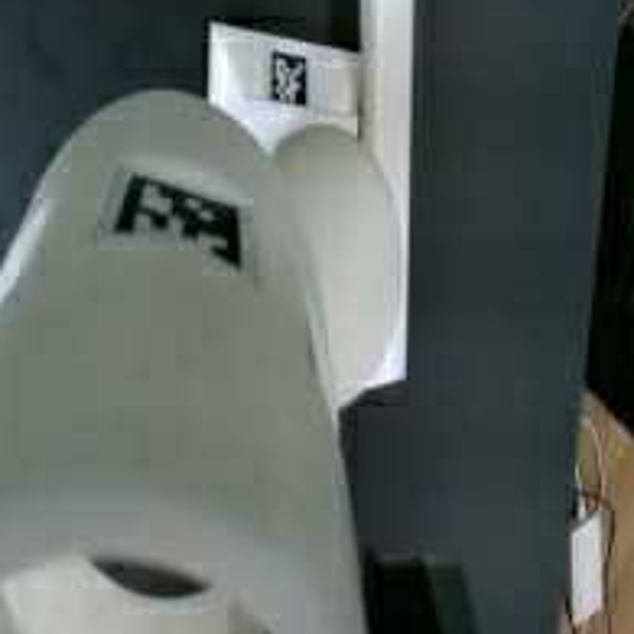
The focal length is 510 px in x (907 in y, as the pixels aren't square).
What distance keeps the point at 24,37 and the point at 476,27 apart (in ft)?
0.827

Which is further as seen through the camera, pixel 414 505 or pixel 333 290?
pixel 414 505

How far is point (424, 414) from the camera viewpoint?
13.83 inches

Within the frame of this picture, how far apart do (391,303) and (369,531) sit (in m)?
0.204

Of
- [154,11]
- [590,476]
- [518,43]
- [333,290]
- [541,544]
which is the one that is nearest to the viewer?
[333,290]

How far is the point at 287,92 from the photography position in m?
0.279

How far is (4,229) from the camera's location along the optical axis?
28.0 centimetres

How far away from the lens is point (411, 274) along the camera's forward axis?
33.2 centimetres

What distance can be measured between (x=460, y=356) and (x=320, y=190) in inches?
8.12

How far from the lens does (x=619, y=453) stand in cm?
127.6

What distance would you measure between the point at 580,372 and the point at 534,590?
0.333 feet

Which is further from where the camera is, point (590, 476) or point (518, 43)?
point (590, 476)

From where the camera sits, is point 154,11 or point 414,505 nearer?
point 154,11

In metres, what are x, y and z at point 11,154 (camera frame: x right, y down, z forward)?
(-0.164, -0.049, 0.274)

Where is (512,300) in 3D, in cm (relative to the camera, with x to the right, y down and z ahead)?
(13.2, -0.6, 34.9)

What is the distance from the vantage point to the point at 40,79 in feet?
0.889

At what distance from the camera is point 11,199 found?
0.278m

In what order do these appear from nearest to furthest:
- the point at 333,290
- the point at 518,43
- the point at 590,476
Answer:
the point at 333,290
the point at 518,43
the point at 590,476

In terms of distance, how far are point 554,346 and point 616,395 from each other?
2.962 feet

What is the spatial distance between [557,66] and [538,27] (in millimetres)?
20

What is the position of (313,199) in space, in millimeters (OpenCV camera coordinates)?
(-1, -22, 169)

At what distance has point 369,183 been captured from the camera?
173mm

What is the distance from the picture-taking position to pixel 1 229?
0.918ft
